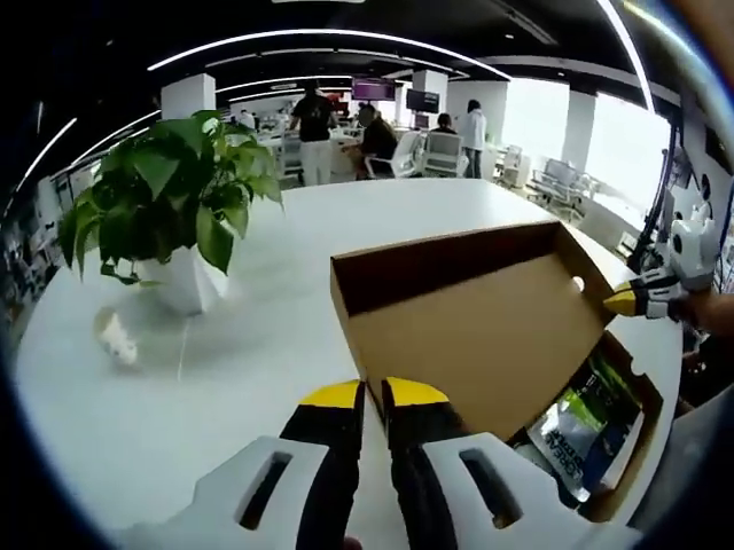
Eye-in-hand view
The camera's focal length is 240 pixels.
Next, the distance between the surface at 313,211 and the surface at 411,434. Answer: 64.3 centimeters
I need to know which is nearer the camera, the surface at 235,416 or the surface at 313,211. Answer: the surface at 235,416
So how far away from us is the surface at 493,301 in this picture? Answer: 19.1 centimeters
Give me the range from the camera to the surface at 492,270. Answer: 21.1 centimeters
